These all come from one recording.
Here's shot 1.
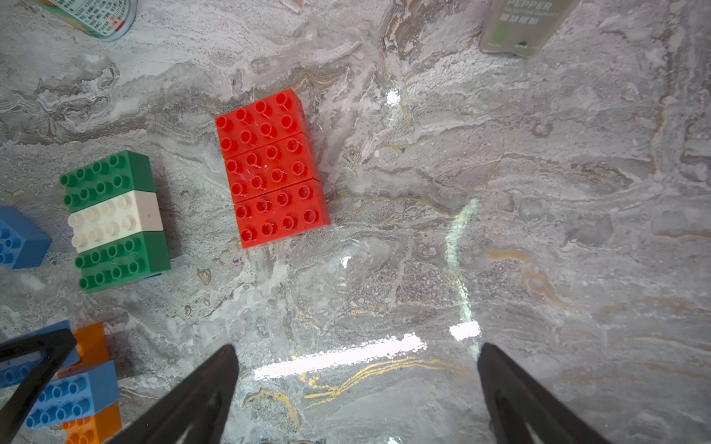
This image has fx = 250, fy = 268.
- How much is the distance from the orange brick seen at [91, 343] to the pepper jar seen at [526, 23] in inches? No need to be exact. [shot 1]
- ~17 in
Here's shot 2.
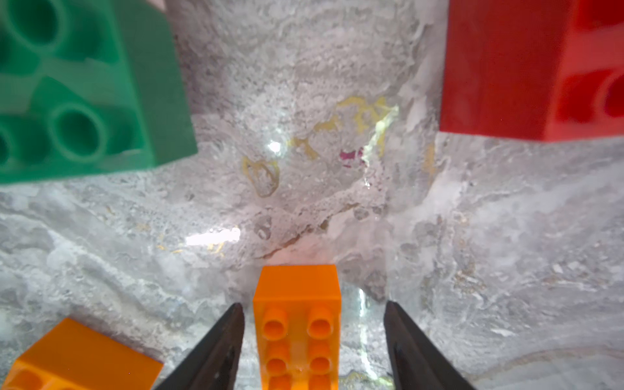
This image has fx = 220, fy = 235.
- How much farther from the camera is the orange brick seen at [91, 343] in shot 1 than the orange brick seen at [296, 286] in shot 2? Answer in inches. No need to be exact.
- 6 in
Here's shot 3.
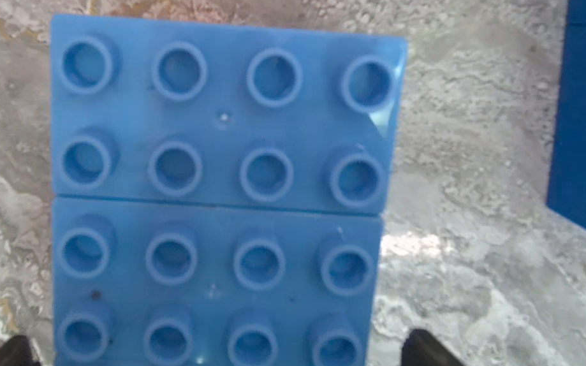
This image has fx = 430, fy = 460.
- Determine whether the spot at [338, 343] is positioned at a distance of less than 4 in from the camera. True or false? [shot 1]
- False
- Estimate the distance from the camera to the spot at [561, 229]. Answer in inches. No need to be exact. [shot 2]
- ~4 in
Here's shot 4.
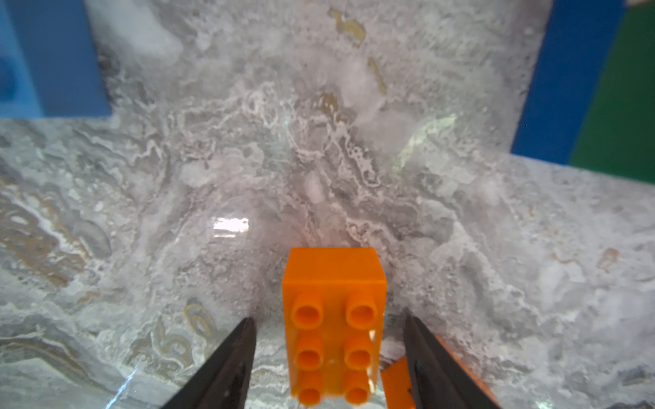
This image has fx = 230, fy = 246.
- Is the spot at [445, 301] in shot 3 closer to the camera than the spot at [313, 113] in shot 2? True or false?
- False
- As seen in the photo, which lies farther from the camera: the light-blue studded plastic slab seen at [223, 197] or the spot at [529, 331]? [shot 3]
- The spot at [529, 331]
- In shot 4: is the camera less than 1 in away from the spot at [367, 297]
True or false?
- False
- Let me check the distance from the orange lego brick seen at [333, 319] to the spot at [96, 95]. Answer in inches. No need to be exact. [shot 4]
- ~4 in
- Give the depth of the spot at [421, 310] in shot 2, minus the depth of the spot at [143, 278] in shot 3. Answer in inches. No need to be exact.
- 1 in
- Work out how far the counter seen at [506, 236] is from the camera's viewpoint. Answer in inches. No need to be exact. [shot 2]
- ~4 in
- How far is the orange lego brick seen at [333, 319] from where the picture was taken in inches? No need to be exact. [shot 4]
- ~3 in
